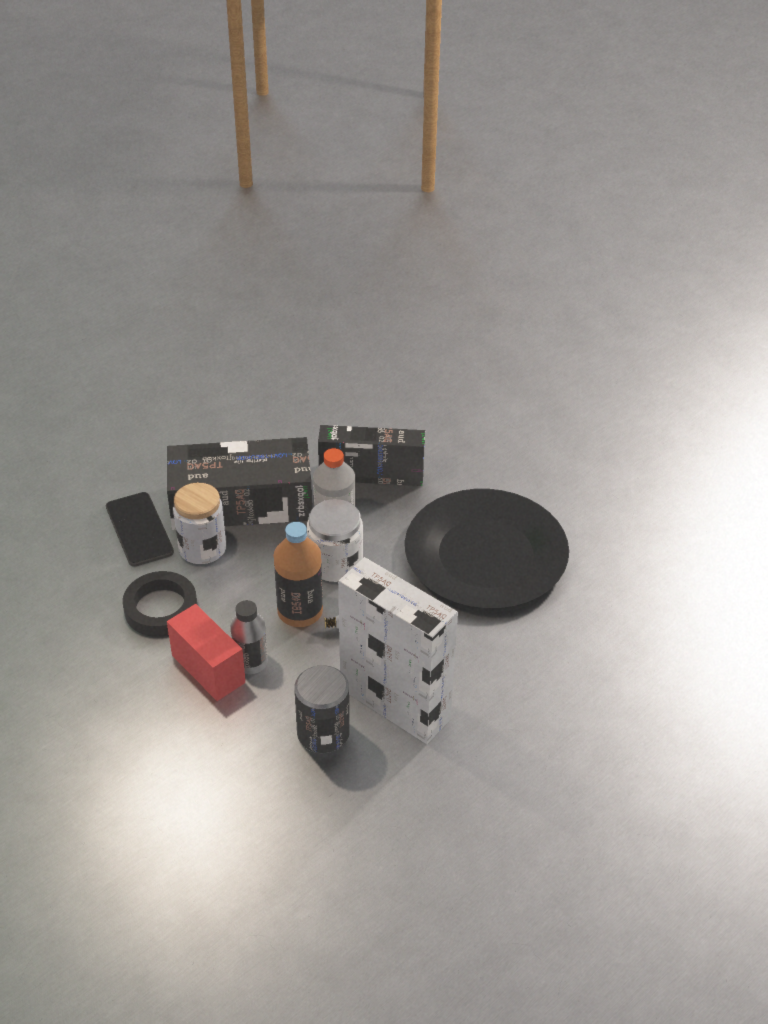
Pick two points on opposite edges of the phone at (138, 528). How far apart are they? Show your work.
Real size ≈ 7.3 cm
Opposite edges: (118, 537), (160, 520)
Size in the image = √((160 − 118)² + (537 − 520)²) = 45 px
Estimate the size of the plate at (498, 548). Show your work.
Real size ≈ 25.5 cm
Opposite edges: (405, 548), (568, 548)
Size in the image = 568 − 405 = 163 px
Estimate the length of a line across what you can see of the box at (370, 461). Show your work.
Real size ≈ 9.4 cm
Opposite edges: (369, 482), (372, 427)
Size in the image = √((372 − 369)² + (482 − 427)²) = 55 px
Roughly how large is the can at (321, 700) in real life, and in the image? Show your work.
Real size ≈ 12.4 cm
Opposite edges: (320, 665), (323, 752)
Size in the image = √((323 − 320)² + (752 − 665)²) = 87 px
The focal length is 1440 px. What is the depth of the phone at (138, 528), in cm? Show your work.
Depth = focal length × real size ÷ size in the image = 1440 × 7.3 ÷ 45 = 233.6 cm
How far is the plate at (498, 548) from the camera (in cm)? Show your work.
Depth = focal length × real size ÷ size in the image = 1440 × 25.5 ÷ 163 = 225.3 cm
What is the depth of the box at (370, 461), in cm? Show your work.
Depth = focal length × real size ÷ size in the image = 1440 × 9.4 ÷ 55 = 246.1 cm
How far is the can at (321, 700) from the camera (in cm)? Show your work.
Depth = focal length × real size ÷ size in the image = 1440 × 12.4 ÷ 87 = 205.2 cm
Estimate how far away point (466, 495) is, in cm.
233.9
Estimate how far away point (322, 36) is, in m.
3.471
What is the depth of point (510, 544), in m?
2.281
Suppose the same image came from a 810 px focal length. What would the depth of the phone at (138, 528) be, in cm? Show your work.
Depth = focal length × real size ÷ size in the image = 810 × 7.3 ÷ 45 = 131.4 cm
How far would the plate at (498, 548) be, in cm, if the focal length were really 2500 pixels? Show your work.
Depth = focal length × real size ÷ size in the image = 2500 × 25.5 ÷ 163 = 391.1 cm
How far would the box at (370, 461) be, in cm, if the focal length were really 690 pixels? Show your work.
Depth = focal length × real size ÷ size in the image = 690 × 9.4 ÷ 55 = 117.9 cm
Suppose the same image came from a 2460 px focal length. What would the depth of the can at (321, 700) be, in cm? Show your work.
Depth = focal length × real size ÷ size in the image = 2460 × 12.4 ÷ 87 = 350.6 cm
